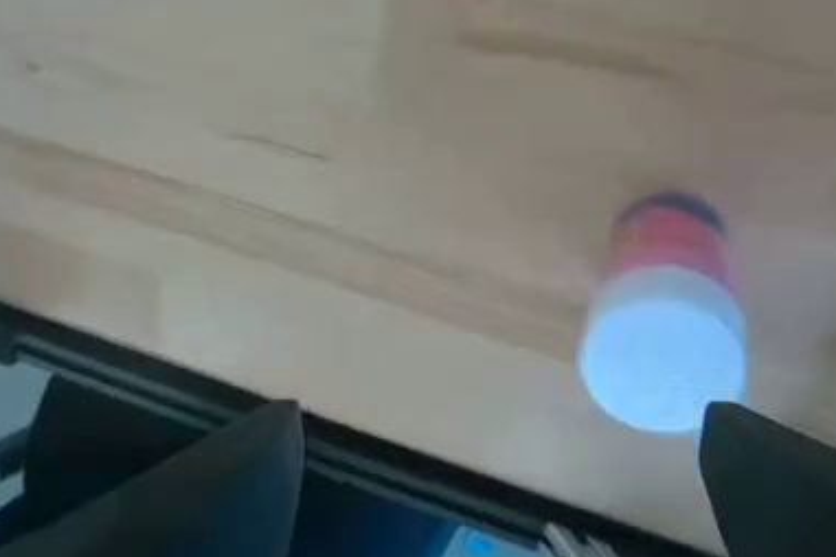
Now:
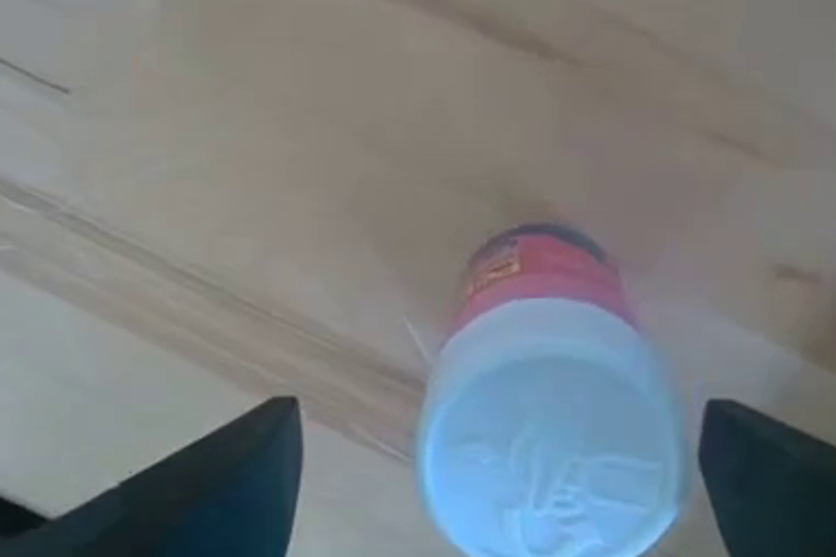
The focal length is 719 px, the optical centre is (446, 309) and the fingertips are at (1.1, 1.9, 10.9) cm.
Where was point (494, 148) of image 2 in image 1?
[623, 147]
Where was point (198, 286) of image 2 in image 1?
[429, 268]
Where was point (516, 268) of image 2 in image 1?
[640, 241]
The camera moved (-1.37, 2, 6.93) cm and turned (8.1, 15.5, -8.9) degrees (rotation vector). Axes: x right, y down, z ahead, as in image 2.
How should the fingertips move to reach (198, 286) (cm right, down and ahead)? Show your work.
In image 1: (429, 268)
Lens distortion: small
Without the rotation = (429, 268) rotated by (-8.1, -15.5, 8.9) degrees = (227, 353)
Shift in y = 353 - 286 = 67 px
Pixels from centre = 353 - 309 = 44 px
Depth = (focal length * move down - pixels from centre * move ahead) / shift = (719 * 2 - 44 * 6.93) / 67 = (1438 - 304.92) / 67 = 1133.08 / 67 = 16.9 cm
Right of the camera = (x - centre x) * depth / focal length = (198 - 446) * 16.9 / 719 = -5.8 cm
Down from the camera = (y - centre y) * depth / focal length = (286 - 309) * 16.9 / 719 = -0.5 cm
Offset = (right, down, depth) - fingertips = (-5.8, -0.5, 16.9) - (1.1, 1.9, 10.9) = (-6.9, -2.4, 6.0) cm
Is that point where the fingertips would close? no
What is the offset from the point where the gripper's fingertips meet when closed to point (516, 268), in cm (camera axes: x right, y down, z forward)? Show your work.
In image 1: (640, 241)
Lens distortion: small
Without the rotation = (640, 241) rotated by (-8.1, -15.5, 8.9) degrees = (441, 359)
Shift in y = 359 - 268 = 91 px
Pixels from centre = 359 - 309 = 50 px
Depth = (focal length * move down - pixels from centre * move ahead) / shift = (719 * 2 - 50 * 6.93) / 91 = (1438 - 346.5) / 91 = 1091.5 / 91 = 12.0 cm
Right of the camera = (x - centre x) * depth / focal length = (516 - 446) * 12.0 / 719 = 1.2 cm
Down from the camera = (y - centre y) * depth / focal length = (268 - 309) * 12.0 / 719 = -0.7 cm
Offset = (right, down, depth) - fingertips = (1.2, -0.7, 12.0) - (1.1, 1.9, 10.9) = (0.1, -2.6, 1.1) cm
Is that point where the fingertips would close? no
